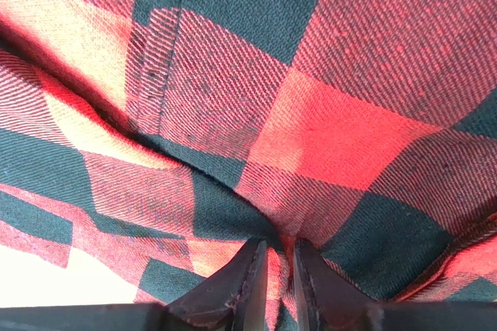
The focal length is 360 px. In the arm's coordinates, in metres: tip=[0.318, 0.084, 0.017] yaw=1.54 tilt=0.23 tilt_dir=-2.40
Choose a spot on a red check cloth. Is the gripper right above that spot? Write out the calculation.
Red check cloth: at (409, 131)
Spot straight below the gripper: (282, 242)
Offset right in the image ≈ 0.037 m
Offset up in the image ≈ 0.062 m
Image right, in the arm's axes = (cos(yaw), sin(yaw)) = (cos(1.54), sin(1.54)) = (0.031, 1.000)
Image up, in the arm's axes = (-sin(yaw), cos(yaw)) = (-1.000, 0.031)
Move = offset right × image right + offset up × image up = 0.037 × (0.031, 1.000) + 0.062 × (-1.000, 0.031) = (-0.061, 0.039) m
New position = tip + move = (0.318, 0.084) + (-0.061, 0.039) = (0.257, 0.123) m
Distance to move = √((-0.061)² + 0.039²) = 0.072 m
Lined up (within 0.02 m)? 0.072 ≥ 0.02, so no
